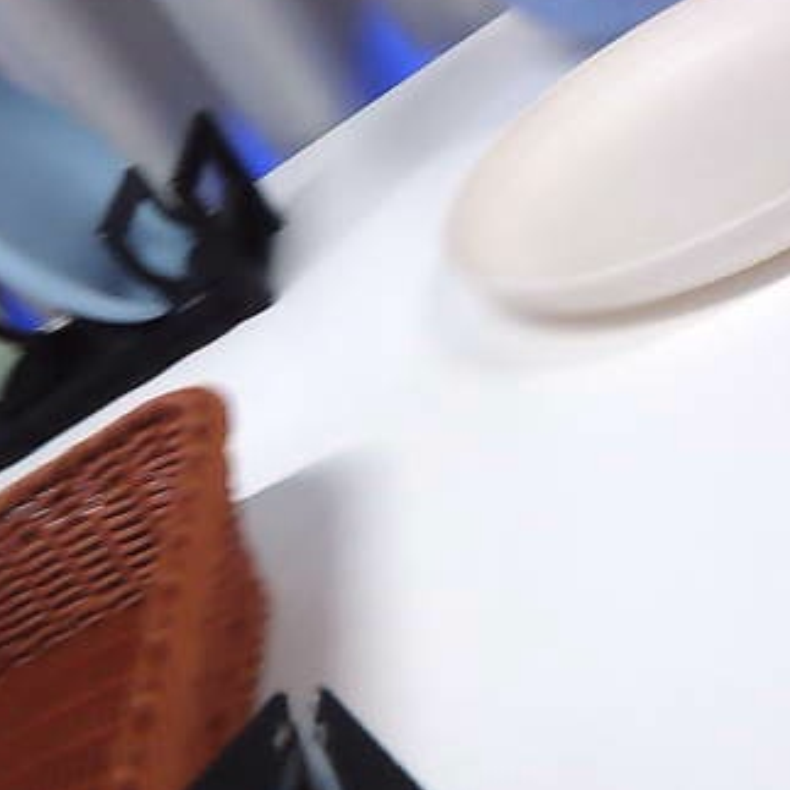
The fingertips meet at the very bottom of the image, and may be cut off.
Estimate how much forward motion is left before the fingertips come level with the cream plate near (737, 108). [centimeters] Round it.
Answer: 33 cm
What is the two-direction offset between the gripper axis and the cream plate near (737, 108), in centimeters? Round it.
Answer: Right: 16 cm, then up: 6 cm
